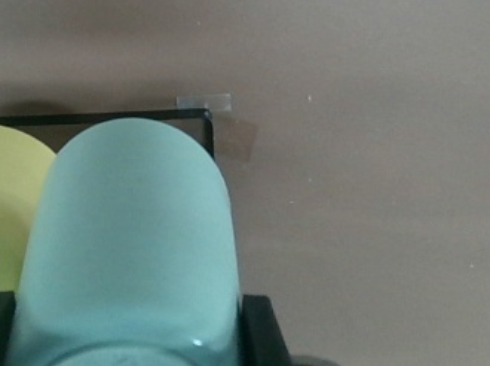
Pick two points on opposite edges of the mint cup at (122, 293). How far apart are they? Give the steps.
Physical size ≈ 5.8 cm
Opposite edges: (17, 293), (239, 293)
Size in the image = 239 - 17 = 222 px
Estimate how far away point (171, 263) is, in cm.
14.4
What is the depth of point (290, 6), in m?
0.306
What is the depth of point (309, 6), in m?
0.306
